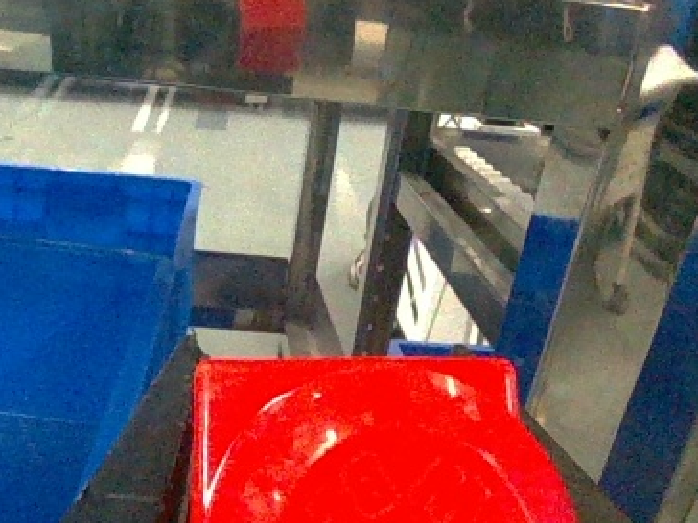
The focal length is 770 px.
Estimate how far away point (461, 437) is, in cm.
6.5
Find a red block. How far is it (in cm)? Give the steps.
Pixel: (376, 499)
Endpoints: (190, 494), (568, 494)
Size in the image = 568 - 190 = 378 px
Physical size ≈ 3.2 cm
Distance from the camera = focal length × physical size / size in the image = 770 × 3.2 / 378 = 6.5 cm
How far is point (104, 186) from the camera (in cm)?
109.6
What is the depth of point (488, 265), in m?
0.67
